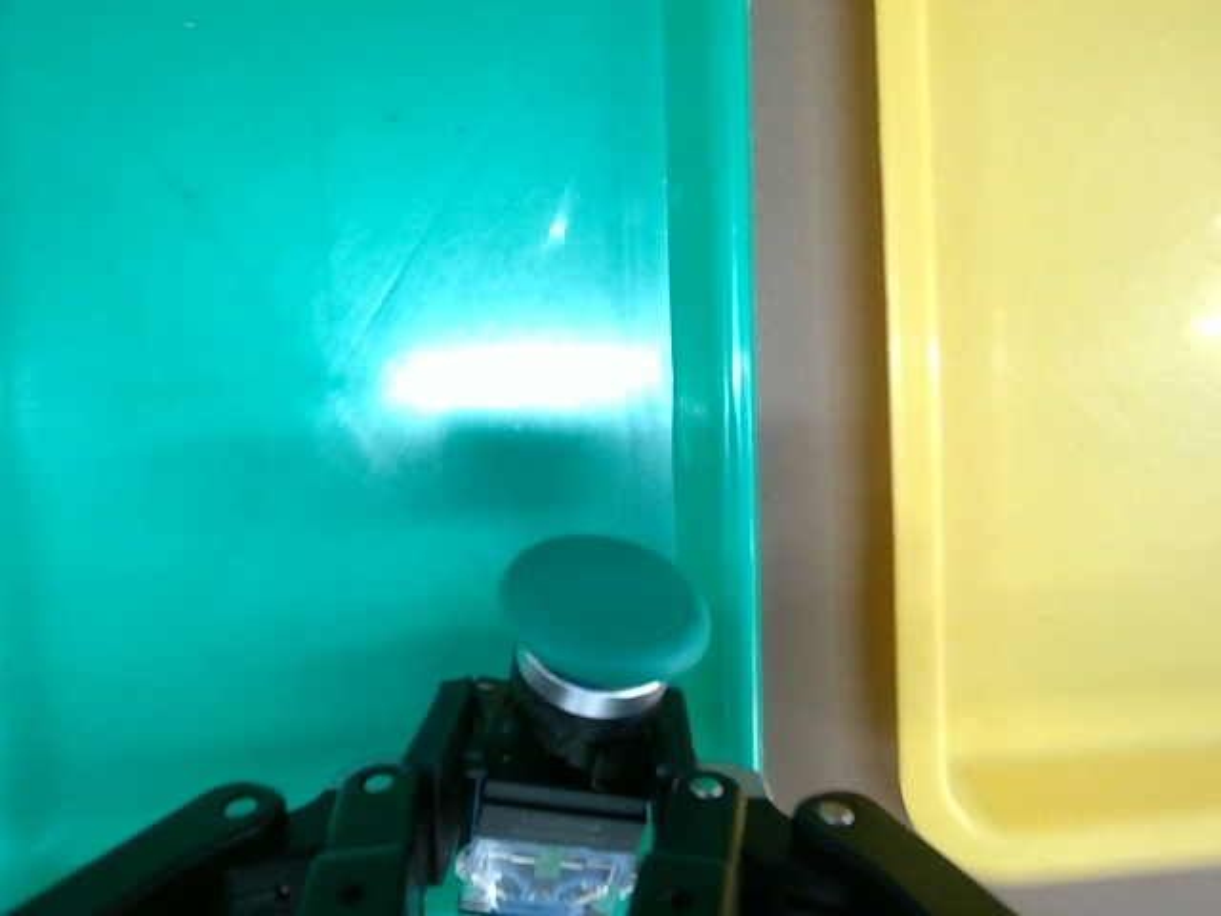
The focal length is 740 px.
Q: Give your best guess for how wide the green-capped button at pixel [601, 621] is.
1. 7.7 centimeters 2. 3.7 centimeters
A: 2
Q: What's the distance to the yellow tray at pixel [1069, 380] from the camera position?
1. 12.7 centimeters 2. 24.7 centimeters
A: 2
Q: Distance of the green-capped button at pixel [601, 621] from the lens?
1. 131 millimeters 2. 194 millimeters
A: 1
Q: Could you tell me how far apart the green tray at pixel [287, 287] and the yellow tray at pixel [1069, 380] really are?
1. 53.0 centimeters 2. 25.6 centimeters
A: 2
